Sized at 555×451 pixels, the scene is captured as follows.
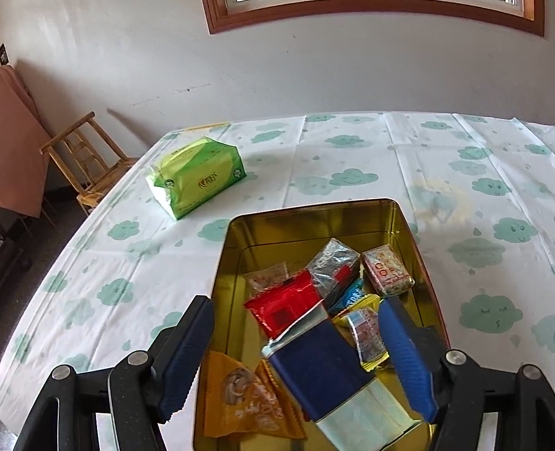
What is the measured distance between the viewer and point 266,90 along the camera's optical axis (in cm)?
119.8

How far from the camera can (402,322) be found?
9.0 cm

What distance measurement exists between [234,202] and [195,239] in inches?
3.14

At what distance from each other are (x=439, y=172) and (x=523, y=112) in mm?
1188

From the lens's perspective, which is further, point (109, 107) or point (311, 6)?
point (109, 107)

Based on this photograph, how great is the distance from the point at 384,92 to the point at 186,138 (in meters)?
0.885

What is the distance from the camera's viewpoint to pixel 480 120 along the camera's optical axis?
0.485m

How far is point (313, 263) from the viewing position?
26.1cm

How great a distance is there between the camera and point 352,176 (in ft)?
1.313

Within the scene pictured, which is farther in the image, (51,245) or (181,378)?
(51,245)

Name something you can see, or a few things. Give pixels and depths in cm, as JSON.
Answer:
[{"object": "gold rectangular tin", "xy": [401, 224], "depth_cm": 25.9}]

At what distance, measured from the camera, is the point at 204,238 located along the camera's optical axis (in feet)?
1.184

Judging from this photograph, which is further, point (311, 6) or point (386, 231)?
point (311, 6)

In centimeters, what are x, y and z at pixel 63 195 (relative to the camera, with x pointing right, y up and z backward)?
(-183.2, 25.5, -193.8)

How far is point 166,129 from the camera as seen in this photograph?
1431 millimetres

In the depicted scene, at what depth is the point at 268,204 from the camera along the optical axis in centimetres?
38.6

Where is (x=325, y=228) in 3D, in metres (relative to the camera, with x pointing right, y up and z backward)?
(0.052, -0.004, -0.305)

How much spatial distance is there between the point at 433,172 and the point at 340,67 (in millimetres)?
904
